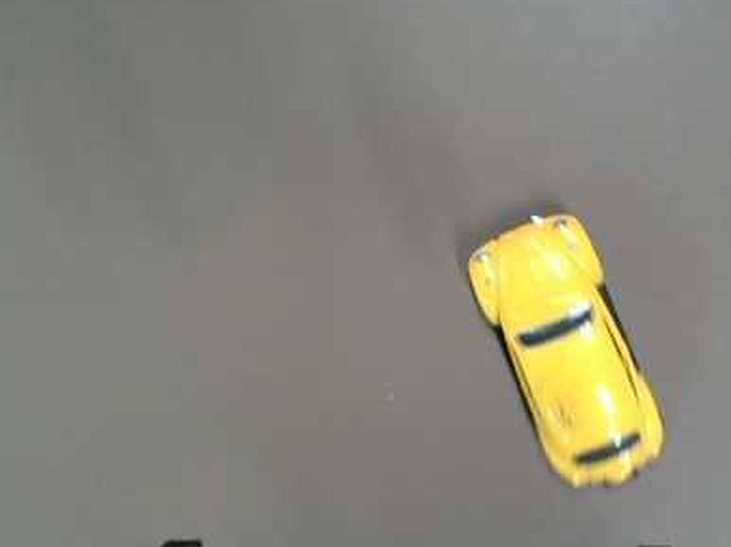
1. how long the yellow beetle car at (534, 277) in real life
Give it in cm. Round it.
about 10 centimetres
2. Planning a pinch grasp: is the yellow beetle car at (534, 277) narrower than the 8 centimetres finger gap?
yes
3. Give me the range from the camera to the yellow beetle car at (534, 277). Give it in cm. Round it.
about 26 centimetres
